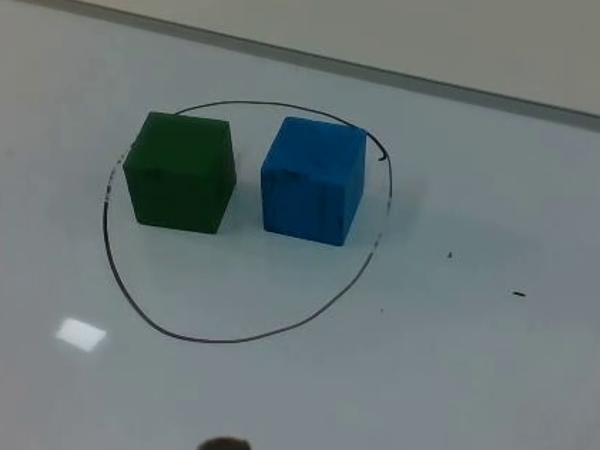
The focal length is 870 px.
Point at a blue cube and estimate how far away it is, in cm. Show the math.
Location: (317, 178)
Edge pixels: (300, 238), (324, 122)
Span in the image = sqrt((324 - 300)**2 + (238 - 122)**2) = 118 px
Actual span ~ 6.9 cm
Distance from the camera = focal length * actual span / span in the image = 870 * 6.9 / 118 = 50.9 cm
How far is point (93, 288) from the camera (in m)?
0.499
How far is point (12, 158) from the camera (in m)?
0.577
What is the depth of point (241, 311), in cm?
48.3
